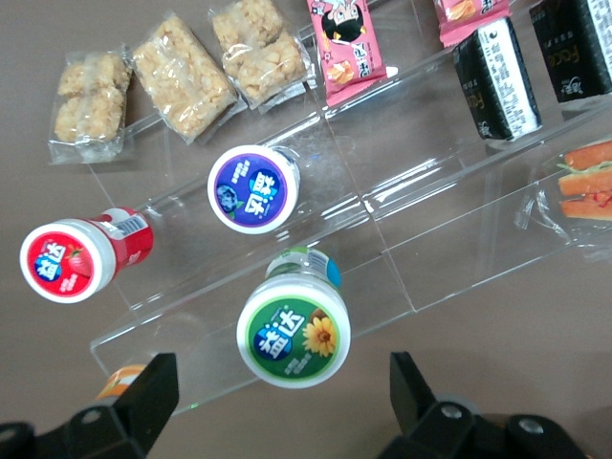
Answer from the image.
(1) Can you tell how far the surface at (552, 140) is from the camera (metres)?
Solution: The camera is 0.233 m from the surface at (552, 140).
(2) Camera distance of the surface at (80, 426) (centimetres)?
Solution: 9.2 cm or so.
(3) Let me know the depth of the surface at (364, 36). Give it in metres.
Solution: Depth: 0.299 m.
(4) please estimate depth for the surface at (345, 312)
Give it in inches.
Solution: I'd say 7.0 in.
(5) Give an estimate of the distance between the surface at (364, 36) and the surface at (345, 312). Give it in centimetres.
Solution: That's roughly 23.3 cm.
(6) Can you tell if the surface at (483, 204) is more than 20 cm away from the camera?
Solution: yes
